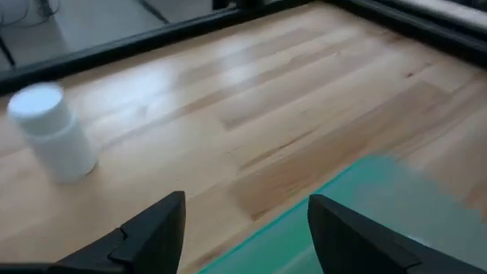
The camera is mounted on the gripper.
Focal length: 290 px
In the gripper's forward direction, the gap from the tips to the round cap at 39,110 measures 10.1 cm.
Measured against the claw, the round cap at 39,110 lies left.
